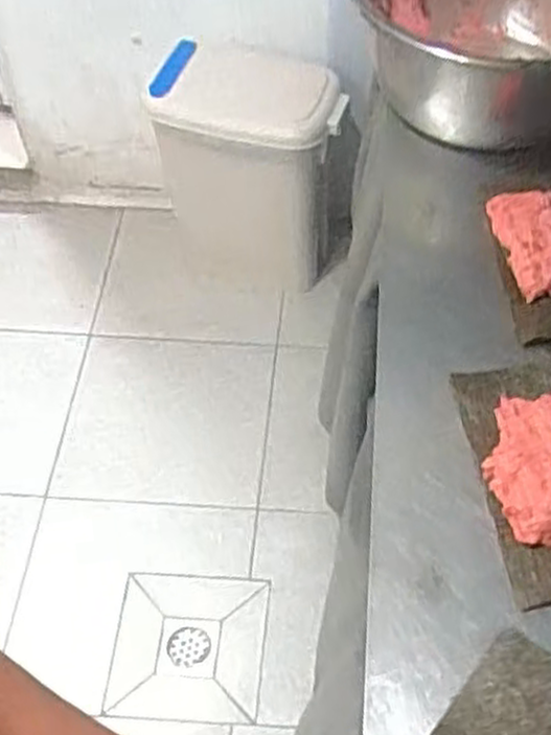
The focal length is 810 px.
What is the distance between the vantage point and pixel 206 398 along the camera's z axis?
1.686m

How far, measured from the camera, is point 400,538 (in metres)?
0.559

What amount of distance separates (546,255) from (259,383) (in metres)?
1.041

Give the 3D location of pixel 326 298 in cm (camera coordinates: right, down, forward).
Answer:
(11.0, -14.3, 175.8)

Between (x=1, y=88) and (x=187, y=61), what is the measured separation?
1.860 feet

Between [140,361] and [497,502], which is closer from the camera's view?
[497,502]

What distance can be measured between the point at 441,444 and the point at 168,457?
3.434 ft

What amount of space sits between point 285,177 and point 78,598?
3.031 ft

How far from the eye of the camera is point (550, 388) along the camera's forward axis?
626 mm

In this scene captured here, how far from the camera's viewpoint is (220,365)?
173.2 centimetres

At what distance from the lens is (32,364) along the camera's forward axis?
1737mm

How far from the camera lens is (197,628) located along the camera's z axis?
4.430ft

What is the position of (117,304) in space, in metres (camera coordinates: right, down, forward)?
(-0.333, -0.128, 1.800)

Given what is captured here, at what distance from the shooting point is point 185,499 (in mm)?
1523

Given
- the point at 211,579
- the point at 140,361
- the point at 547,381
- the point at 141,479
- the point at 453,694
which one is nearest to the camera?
the point at 453,694

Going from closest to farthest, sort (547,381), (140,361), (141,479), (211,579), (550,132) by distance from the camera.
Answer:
1. (547,381)
2. (550,132)
3. (211,579)
4. (141,479)
5. (140,361)

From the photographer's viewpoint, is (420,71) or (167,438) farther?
(167,438)

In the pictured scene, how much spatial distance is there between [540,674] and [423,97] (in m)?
0.567

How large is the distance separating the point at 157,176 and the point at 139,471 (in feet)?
2.190

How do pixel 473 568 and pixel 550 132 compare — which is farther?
pixel 550 132

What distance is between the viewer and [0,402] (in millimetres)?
1694

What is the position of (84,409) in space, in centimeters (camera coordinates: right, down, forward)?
(-38.4, 8.8, 168.5)

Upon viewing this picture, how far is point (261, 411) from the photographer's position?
1.650 m
